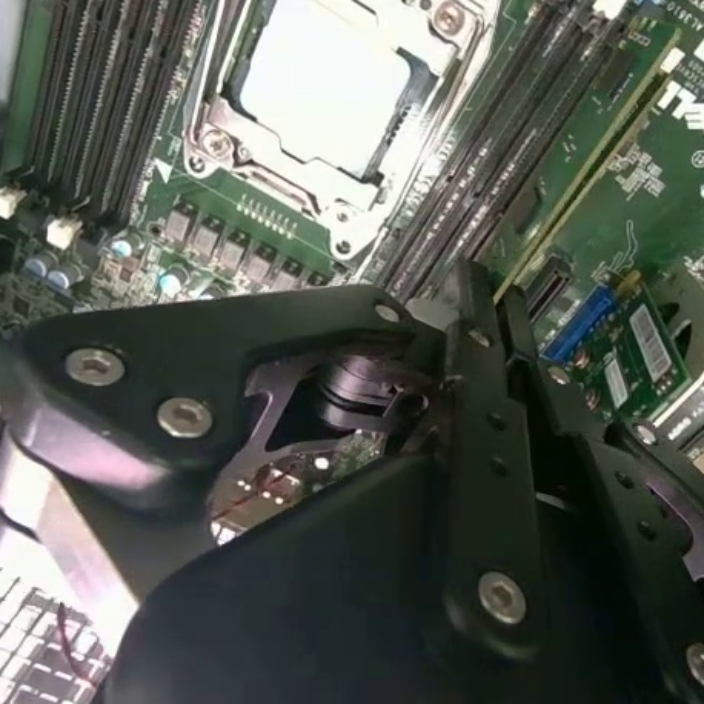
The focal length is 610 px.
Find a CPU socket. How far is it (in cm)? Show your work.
Pixel: (346, 65)
Endpoints: (231, 4), (446, 130)
Apparent size = sqrt((446 - 231)**2 + (130 - 4)**2) = 249 px
Real size ~ 7.2 cm
Distance from the camera = focal length * real size / apparent size = 610 * 7.2 / 249 = 17.6 cm
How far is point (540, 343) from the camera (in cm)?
22.7
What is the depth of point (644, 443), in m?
0.118
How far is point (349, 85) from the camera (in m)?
0.181
